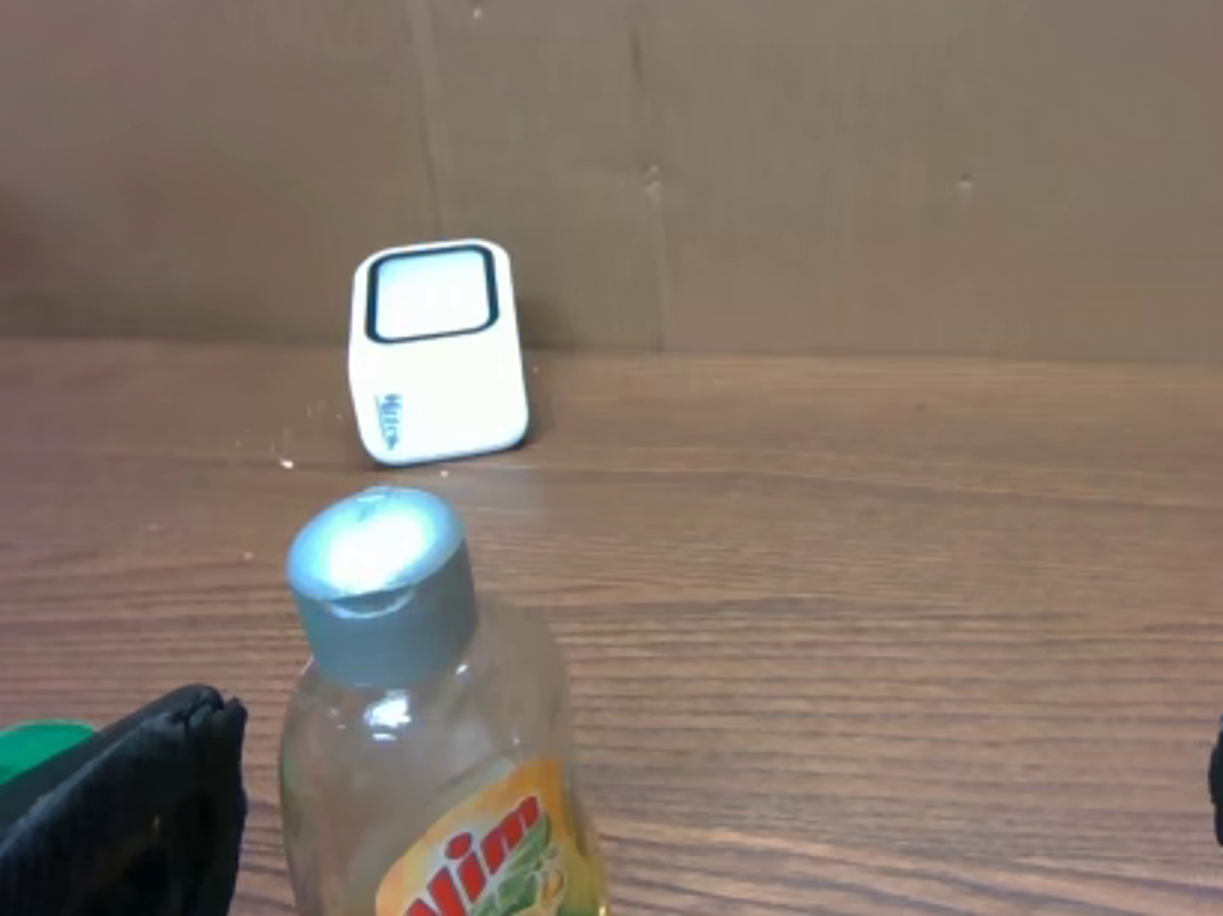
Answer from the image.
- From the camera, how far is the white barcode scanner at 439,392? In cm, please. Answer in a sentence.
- The white barcode scanner at 439,392 lies at roughly 51.1 centimetres from the camera.
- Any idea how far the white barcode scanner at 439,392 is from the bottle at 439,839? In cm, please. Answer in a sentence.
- The vector from the white barcode scanner at 439,392 to the bottle at 439,839 has a length of 35.9 centimetres.
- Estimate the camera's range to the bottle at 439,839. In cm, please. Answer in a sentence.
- From where the picture was taken, the bottle at 439,839 is about 17.9 centimetres away.
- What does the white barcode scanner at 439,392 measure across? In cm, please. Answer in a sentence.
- The white barcode scanner at 439,392 is approximately 8.6 centimetres in width.
